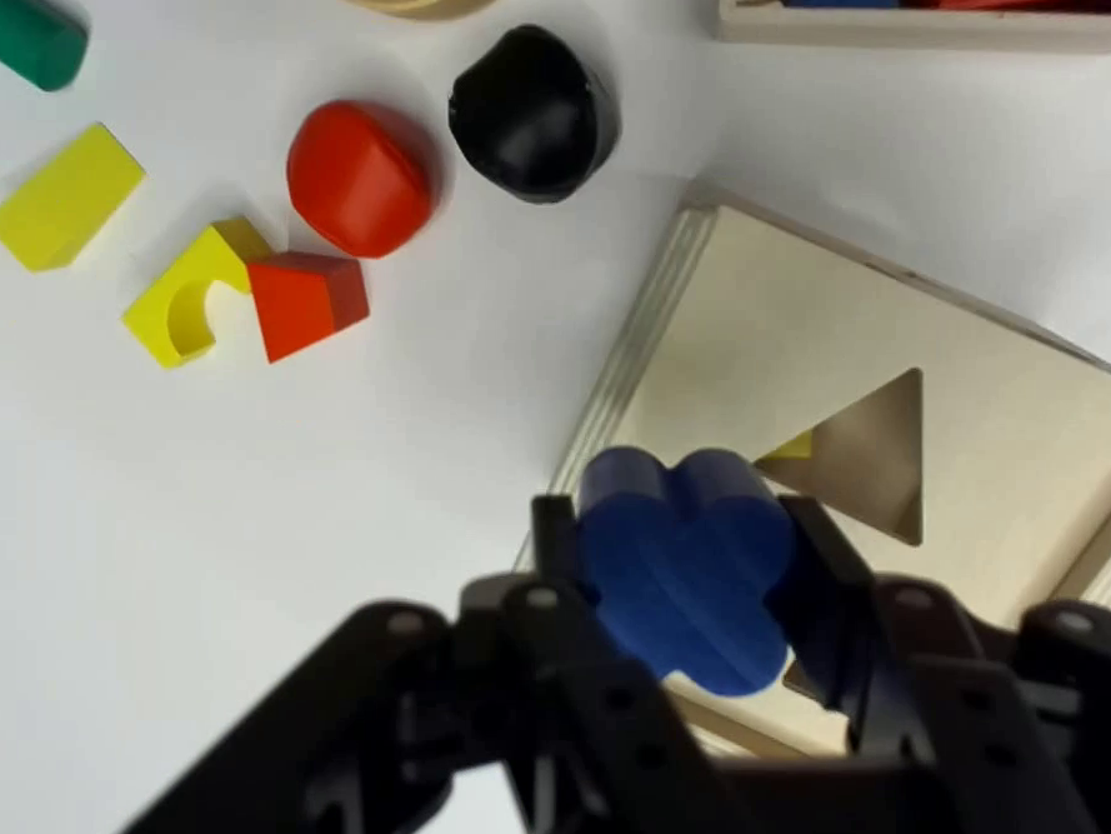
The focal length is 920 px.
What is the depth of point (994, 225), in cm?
33.5
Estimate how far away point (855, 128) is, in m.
0.334
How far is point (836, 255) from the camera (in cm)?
22.6
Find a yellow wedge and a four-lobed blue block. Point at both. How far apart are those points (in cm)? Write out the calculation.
Yellow wedge: at (65, 193), depth ≈ 39.0 cm
Four-lobed blue block: at (684, 588), depth ≈ 15.5 cm
Difference in the image plane ≈ 25.4 cm
Depth difference = 39.0 - 15.5 = 23.5 cm
Total distance = sqrt(difference in the image plane^2 + depth difference^2) = sqrt(25.4^2 + 23.5^2) = 34.6 cm
